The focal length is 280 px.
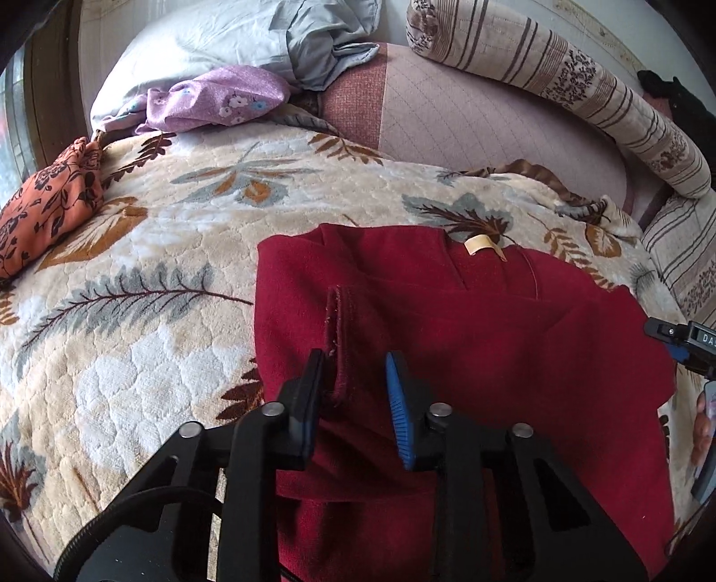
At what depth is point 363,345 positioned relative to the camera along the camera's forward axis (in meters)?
0.13

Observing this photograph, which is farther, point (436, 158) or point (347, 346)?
point (436, 158)

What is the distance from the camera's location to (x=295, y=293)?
5.80 inches

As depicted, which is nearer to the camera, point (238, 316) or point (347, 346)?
point (347, 346)

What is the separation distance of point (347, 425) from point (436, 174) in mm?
367

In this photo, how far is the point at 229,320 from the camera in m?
0.17

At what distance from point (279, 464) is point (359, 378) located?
5.4cm

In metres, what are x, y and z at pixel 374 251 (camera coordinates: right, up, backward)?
(0.015, 0.032, -0.207)

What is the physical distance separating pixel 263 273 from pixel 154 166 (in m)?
0.30

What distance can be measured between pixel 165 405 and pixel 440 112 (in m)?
0.49

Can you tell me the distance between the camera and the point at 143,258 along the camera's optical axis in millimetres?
183

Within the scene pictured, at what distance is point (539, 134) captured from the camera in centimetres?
35.7

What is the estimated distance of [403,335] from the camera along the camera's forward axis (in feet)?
0.50

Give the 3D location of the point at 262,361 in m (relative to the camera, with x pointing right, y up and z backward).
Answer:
(-0.048, -0.035, -0.136)

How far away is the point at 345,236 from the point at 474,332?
0.11m

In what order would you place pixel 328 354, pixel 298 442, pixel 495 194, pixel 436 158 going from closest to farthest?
1. pixel 298 442
2. pixel 328 354
3. pixel 495 194
4. pixel 436 158

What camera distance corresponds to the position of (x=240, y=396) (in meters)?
0.14

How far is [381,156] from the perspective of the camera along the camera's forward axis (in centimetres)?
37.8

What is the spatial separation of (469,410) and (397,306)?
3.02 inches

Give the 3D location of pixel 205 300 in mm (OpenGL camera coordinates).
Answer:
(-103, -5, -172)

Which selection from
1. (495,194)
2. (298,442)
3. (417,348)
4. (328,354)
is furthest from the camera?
(495,194)

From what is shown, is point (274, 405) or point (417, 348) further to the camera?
point (417, 348)

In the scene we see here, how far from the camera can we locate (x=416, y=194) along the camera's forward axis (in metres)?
0.31
